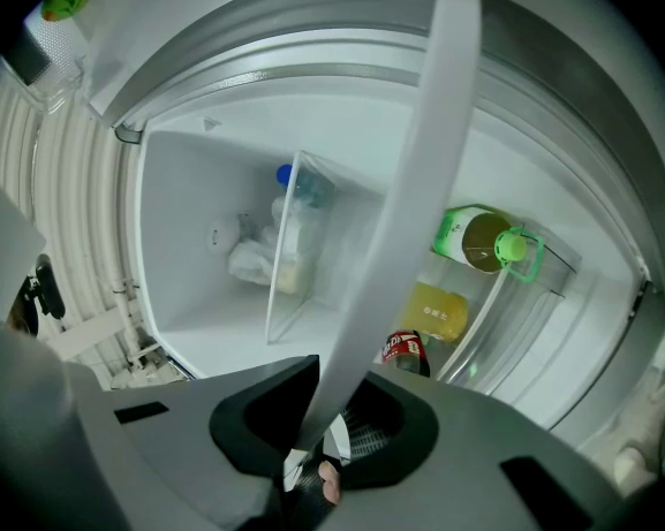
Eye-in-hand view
Checking pixel column 301, row 244 against pixel column 265, row 278, the one with less depth is pixel column 301, row 244.
Of the pair pixel column 266, row 263 and pixel column 262, row 303, the one farther out is pixel column 262, row 303.
Comparing how far pixel column 393, row 112 and pixel column 312, row 247 are from the camera, the farther is pixel column 312, row 247.
